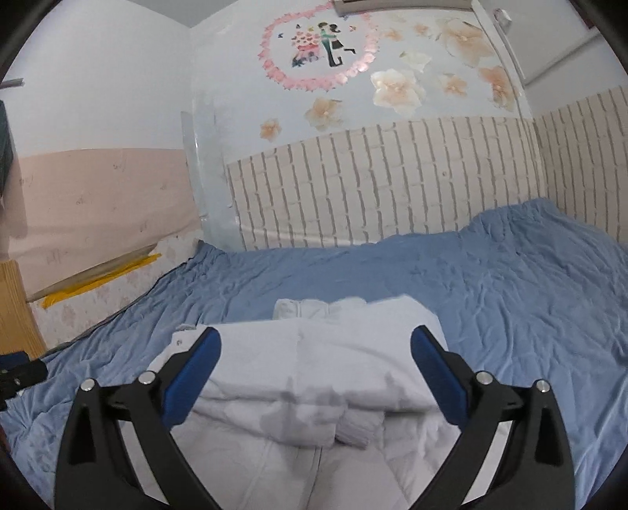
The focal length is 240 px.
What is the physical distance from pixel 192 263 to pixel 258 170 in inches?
25.91

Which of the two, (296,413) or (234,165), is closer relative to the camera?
(296,413)

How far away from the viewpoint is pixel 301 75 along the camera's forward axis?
1.063 metres

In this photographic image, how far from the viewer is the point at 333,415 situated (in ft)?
0.699

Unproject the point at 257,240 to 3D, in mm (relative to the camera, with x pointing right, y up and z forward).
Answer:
(-345, 120, 1427)

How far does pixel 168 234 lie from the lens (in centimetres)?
115.3

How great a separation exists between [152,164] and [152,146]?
0.387 ft

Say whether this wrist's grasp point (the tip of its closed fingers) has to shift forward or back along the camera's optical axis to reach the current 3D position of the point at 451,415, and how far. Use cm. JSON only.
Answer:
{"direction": "back", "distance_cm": 6.6}

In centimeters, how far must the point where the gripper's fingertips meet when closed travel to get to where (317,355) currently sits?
14.6

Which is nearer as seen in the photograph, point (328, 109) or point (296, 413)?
point (296, 413)

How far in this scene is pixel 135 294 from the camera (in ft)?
2.988

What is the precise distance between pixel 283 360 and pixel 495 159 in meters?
1.327

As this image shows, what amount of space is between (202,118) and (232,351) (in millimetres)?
1609

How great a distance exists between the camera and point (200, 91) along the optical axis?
1236 mm

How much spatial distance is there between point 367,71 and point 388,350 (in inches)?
52.29

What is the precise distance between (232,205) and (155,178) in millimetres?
514

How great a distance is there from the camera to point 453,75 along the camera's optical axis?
32.71 inches

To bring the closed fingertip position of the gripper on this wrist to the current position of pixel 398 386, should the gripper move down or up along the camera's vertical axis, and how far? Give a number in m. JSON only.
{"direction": "down", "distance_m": 0.094}

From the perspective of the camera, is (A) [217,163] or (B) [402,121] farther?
(A) [217,163]

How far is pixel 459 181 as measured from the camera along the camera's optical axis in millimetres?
1012

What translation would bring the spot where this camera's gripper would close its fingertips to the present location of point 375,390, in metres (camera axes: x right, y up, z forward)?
(0.061, -0.097, 0.088)

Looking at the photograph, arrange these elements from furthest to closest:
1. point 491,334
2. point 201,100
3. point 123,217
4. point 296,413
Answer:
point 201,100 > point 123,217 > point 491,334 > point 296,413

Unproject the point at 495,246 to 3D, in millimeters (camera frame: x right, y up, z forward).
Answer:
(694, 52, 742)

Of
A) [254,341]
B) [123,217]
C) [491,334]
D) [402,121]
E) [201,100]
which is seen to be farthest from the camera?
[201,100]

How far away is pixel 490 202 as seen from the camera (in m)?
0.984

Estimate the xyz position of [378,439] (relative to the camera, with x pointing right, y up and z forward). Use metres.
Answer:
(0.068, -0.194, 0.203)

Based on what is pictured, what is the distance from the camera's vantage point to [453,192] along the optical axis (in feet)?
3.413
